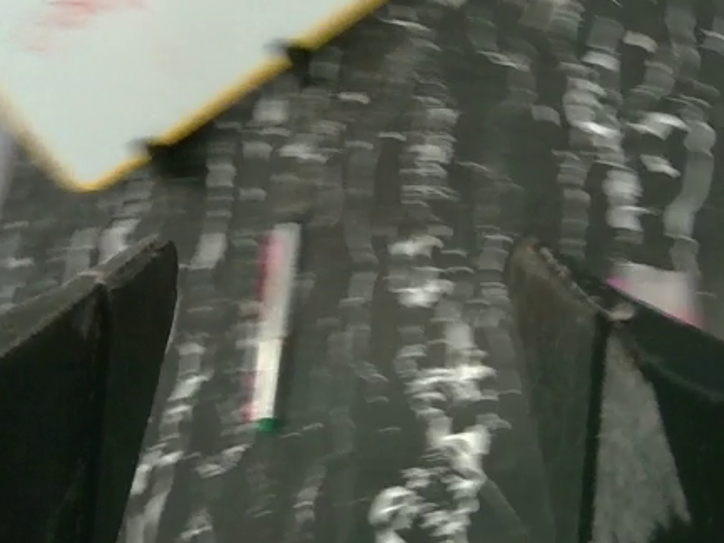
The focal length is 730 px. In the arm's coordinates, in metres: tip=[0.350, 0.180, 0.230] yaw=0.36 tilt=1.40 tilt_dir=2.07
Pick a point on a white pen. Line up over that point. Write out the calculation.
White pen: pixel (283, 239)
Going straight down, the gripper lands at: (684, 392)
Offset right in the picture ≈ -0.231 m
Offset up in the picture ≈ 0.124 m
Picture right, in the arm's axes = (cos(yaw), sin(yaw)) = (cos(0.36), sin(0.36)) = (0.936, 0.352)
Picture up, in the arm's axes = (-sin(yaw), cos(yaw)) = (-0.352, 0.936)
Move = offset right × picture right + offset up × picture up = -0.231 × (0.936, 0.352) + 0.124 × (-0.352, 0.936) = (-0.260, 0.035) m
New position = tip + move = (0.350, 0.180) + (-0.260, 0.035) = (0.090, 0.215) m
Length of the move = √((-0.260)² + 0.035²) = 0.262 m
Lined up before the move (within 0.02 m)? 0.262 ≥ 0.02, so no
